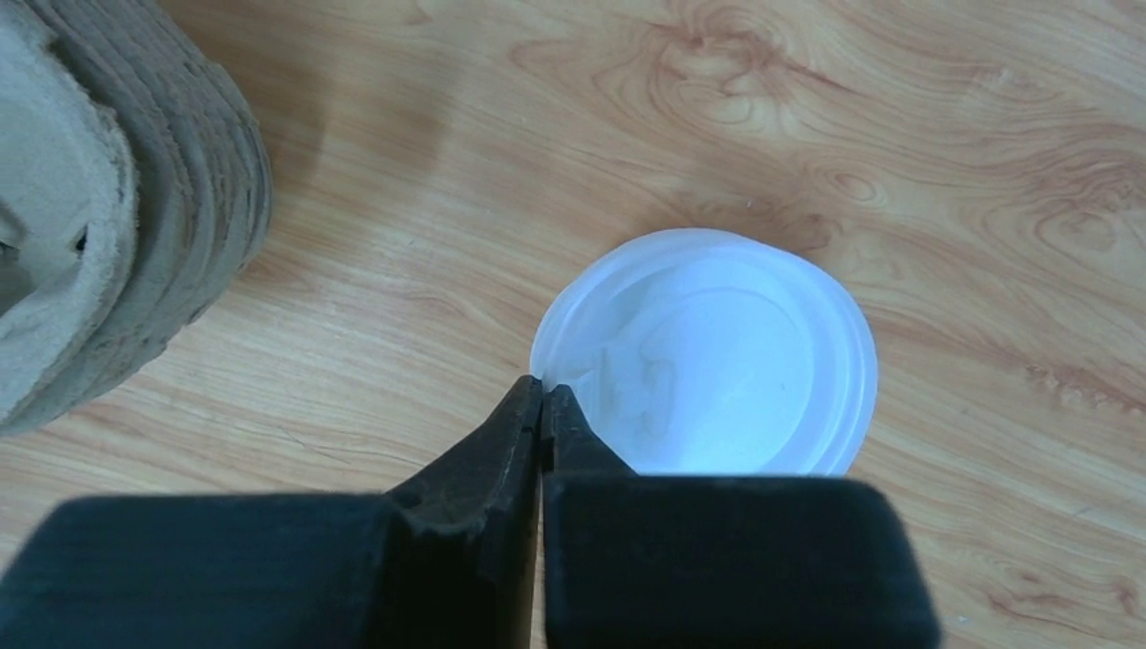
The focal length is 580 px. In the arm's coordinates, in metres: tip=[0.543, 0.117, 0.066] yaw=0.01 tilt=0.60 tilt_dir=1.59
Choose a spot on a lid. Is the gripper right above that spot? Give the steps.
Lid: pixel (706, 341)
Where the gripper would land: (552, 338)
Offset right in the picture ≈ 0.043 m
Offset up in the picture ≈ 0.012 m
Picture right, in the arm's axes = (cos(yaw), sin(yaw)) = (cos(0.01), sin(0.01)) = (1.000, 0.010)
Picture up, in the arm's axes = (-sin(yaw), cos(yaw)) = (-0.010, 1.000)
Move = offset right × picture right + offset up × picture up = 0.043 × (1.000, 0.010) + 0.012 × (-0.010, 1.000) = (0.043, 0.012) m
Goal = tip + move = (0.543, 0.117) + (0.043, 0.012) = (0.586, 0.129) m
Distance to move = √(0.043² + 0.012²) = 0.045 m
Lined up (within 0.02 m)? 0.045 ≥ 0.02, so no
